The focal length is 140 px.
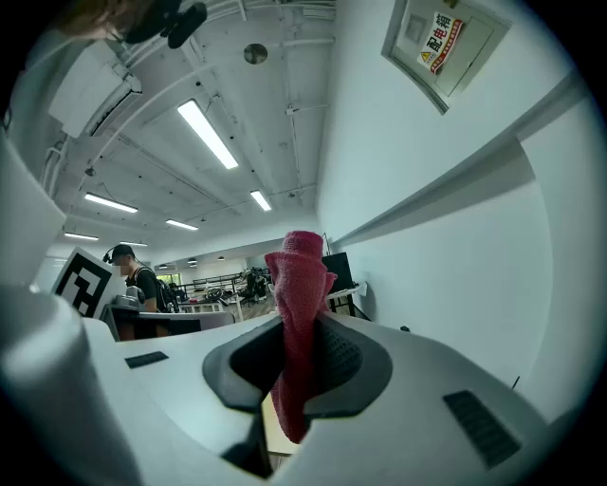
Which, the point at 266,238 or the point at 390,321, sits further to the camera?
the point at 266,238

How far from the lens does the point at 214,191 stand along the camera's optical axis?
351.0cm

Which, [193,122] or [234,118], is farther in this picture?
[234,118]

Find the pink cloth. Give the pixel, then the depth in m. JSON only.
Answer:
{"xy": [302, 284], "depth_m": 0.092}

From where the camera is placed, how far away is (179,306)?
2.351 meters

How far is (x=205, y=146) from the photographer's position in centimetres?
203.3

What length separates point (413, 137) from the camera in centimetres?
52.7

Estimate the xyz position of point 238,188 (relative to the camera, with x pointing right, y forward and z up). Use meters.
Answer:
(-1.738, 3.685, 1.377)

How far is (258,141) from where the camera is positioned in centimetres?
224.1

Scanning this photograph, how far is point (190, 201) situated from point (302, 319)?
520.4cm

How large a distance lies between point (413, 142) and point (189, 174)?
379.7 centimetres

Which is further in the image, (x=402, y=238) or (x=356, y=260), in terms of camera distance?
(x=356, y=260)

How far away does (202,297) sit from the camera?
249.0cm

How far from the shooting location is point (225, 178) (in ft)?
10.273

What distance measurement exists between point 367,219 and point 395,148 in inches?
28.65

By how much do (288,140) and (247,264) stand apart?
4290 millimetres

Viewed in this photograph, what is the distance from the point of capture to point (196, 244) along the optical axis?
478.8 centimetres

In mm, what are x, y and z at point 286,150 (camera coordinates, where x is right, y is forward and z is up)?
(-281, 2594, 1746)
